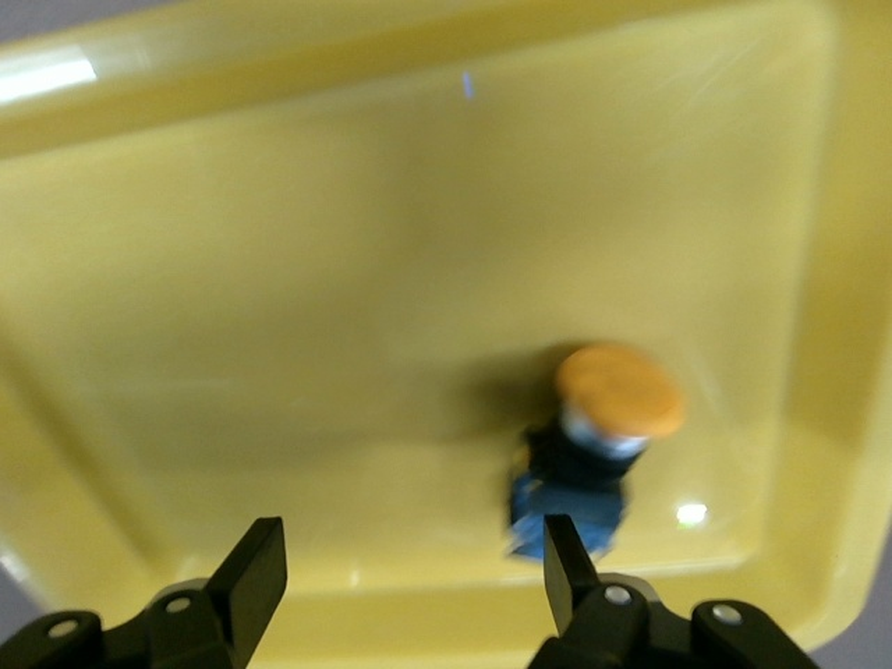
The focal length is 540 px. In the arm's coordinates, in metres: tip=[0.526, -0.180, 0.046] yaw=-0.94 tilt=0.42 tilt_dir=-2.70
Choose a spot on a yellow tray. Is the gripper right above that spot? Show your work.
Yellow tray: pixel (314, 236)
Where the gripper would land: (429, 430)
Error right in the image ≈ -0.033 m
Error up in the image ≈ 0.076 m
Image right, in the arm's axes = (cos(yaw), sin(yaw)) = (cos(-0.94), sin(-0.94)) = (0.590, -0.808)
Image up, in the arm's axes = (-sin(yaw), cos(yaw)) = (0.808, 0.590)
Move = error right * image right + error up * image up = -0.033 * (0.590, -0.808) + 0.076 * (0.808, 0.590) = (0.042, 0.072) m
New position = tip + move = (0.526, -0.180) + (0.042, 0.072) = (0.568, -0.108) m
Distance to move = sqrt(0.042^2 + 0.072^2) = 0.083 m
Lined up (within 0.02 m)? 0.083 >= 0.02, so no
